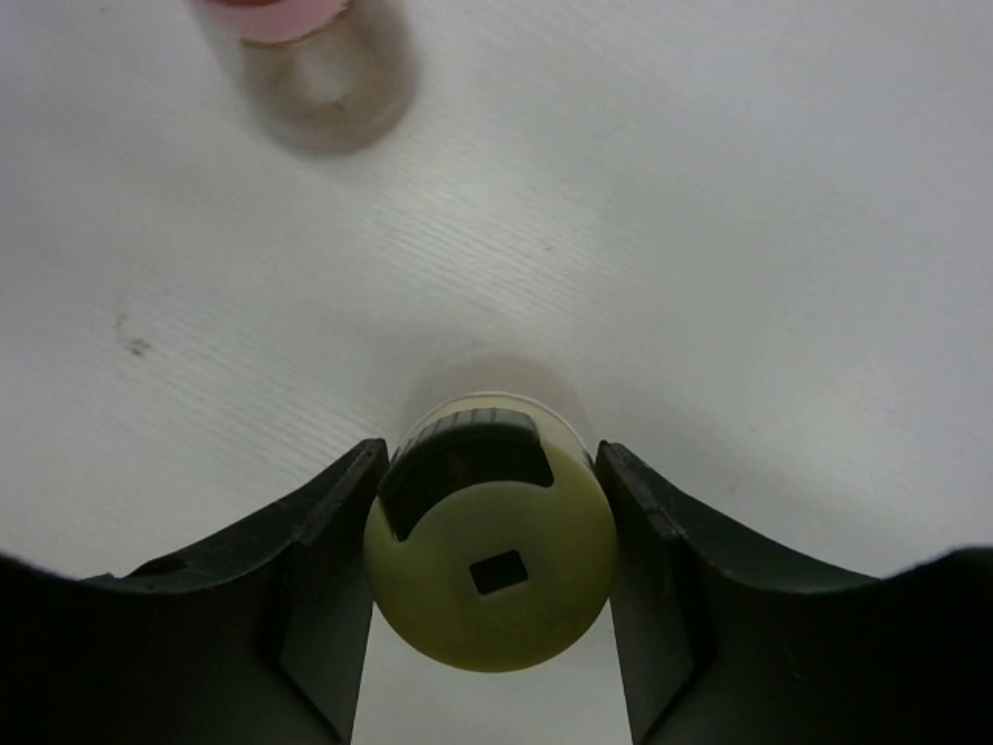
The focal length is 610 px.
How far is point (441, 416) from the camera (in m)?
0.127
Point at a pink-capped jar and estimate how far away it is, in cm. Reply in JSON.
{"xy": [312, 64], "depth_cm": 21.2}
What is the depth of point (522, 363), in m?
0.227
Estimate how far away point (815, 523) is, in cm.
23.9
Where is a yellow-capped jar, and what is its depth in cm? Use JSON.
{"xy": [489, 582], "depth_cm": 10.9}
